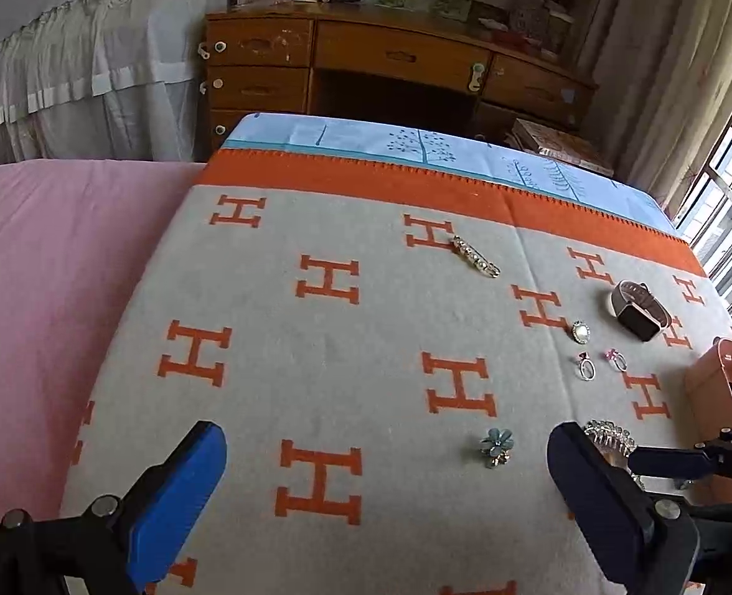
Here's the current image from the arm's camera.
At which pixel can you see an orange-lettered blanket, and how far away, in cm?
322,367, 23.9 cm

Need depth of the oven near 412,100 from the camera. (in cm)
not in view

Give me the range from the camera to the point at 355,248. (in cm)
31.5 cm

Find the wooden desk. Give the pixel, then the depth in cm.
386,57, 93.7 cm

